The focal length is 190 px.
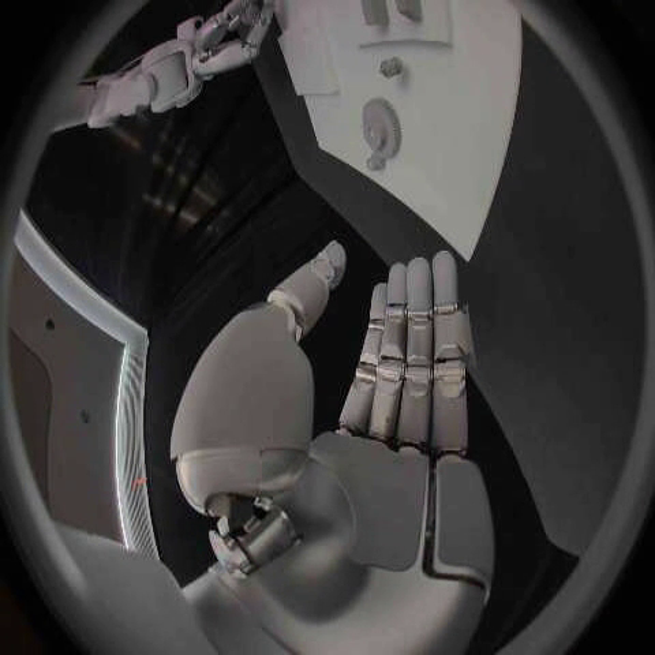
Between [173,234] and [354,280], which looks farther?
[173,234]

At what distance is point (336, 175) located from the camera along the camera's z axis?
0.362 m

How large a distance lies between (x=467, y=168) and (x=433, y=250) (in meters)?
0.122

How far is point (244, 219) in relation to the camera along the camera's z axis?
1.164m

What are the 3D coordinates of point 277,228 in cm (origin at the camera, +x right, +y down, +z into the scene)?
(-31.7, -48.7, 105.1)

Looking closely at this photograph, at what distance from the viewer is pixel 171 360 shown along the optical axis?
99.5 centimetres

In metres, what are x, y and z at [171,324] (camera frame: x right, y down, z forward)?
(-1.191, -0.027, 1.106)

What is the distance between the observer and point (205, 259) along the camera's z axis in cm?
118.7

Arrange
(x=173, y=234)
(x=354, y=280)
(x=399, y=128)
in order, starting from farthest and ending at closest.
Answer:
(x=173, y=234), (x=354, y=280), (x=399, y=128)

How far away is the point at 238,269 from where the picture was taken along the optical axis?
103.2cm

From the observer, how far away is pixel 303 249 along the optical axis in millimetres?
944

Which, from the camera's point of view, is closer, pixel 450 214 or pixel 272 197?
pixel 450 214

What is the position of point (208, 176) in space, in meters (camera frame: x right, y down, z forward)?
(-0.802, -0.803, 0.919)

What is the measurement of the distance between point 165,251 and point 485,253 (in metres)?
1.730

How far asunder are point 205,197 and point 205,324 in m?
0.705

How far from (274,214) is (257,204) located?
21.0cm

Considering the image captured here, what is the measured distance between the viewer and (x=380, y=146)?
0.170 metres

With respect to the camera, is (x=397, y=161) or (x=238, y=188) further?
(x=238, y=188)

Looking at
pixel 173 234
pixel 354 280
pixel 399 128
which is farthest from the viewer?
pixel 173 234

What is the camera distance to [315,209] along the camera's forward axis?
1.022 m

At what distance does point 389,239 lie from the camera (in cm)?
32.7

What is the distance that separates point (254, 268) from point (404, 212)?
3.077 ft

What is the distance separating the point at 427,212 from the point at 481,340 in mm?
167
